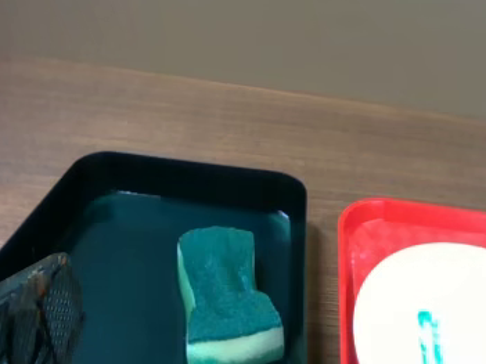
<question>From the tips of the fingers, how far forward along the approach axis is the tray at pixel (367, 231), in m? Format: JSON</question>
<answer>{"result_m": 0.230}</answer>
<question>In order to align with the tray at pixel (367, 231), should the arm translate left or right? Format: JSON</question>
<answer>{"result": "right"}</answer>
